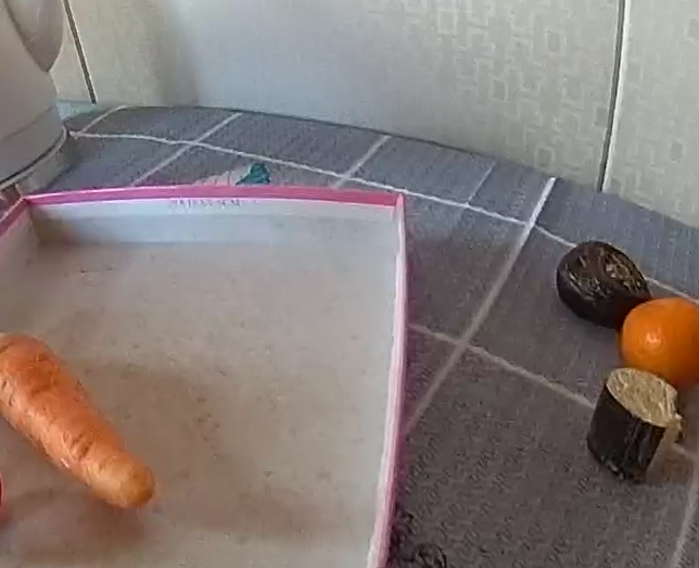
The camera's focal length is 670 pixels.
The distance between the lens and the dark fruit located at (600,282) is 26.9 cm.
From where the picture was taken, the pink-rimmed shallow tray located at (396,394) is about 19.7 cm away.
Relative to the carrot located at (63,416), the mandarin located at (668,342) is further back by 3.8 cm.
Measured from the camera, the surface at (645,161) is 36.8 cm away.
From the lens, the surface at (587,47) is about 34.8 cm away.
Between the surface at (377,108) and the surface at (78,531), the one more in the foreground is the surface at (78,531).
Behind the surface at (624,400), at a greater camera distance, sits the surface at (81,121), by 26.3 cm.
